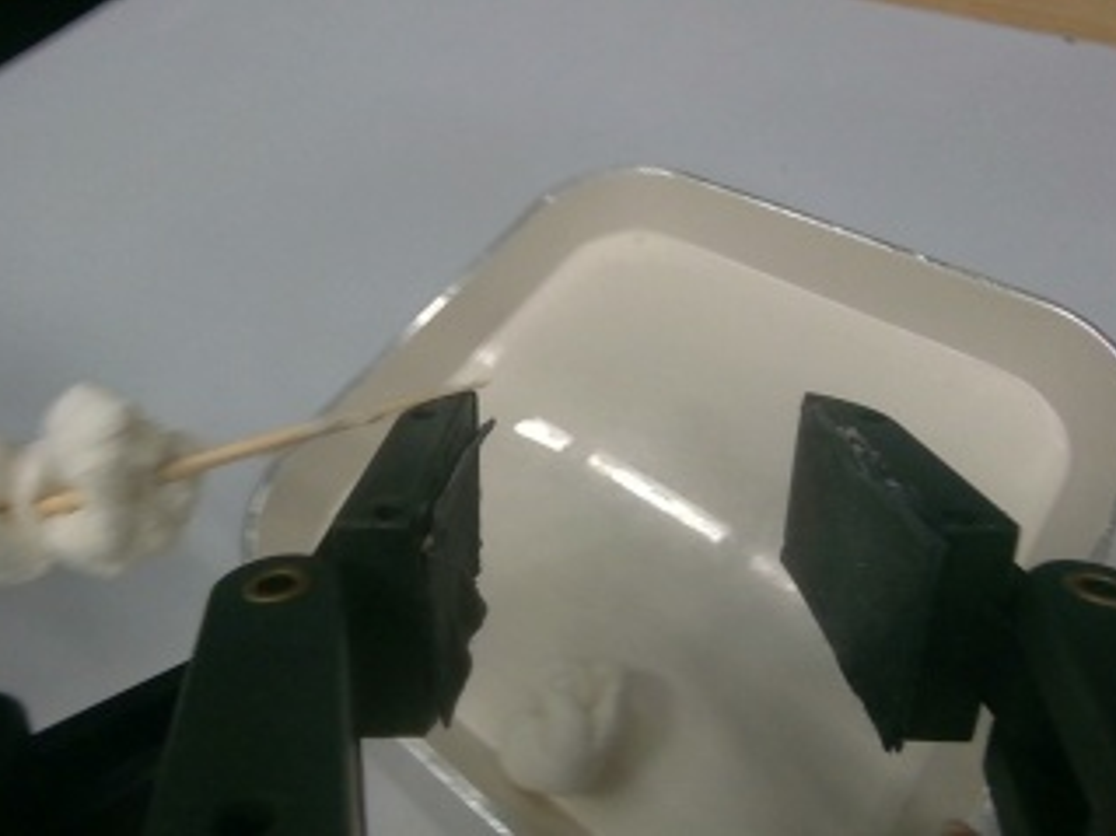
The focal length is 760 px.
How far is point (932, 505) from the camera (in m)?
0.074
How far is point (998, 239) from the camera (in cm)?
20.1
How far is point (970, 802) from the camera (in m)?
0.112
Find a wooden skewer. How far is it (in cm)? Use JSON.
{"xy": [183, 466], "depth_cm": 10.4}
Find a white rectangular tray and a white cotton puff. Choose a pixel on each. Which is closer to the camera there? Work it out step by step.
White rectangular tray: at (669, 302), depth ≈ 20.5 cm
White cotton puff: at (561, 736), depth ≈ 14.8 cm
Comparison: 14.8 < 20.5
Closer: white cotton puff
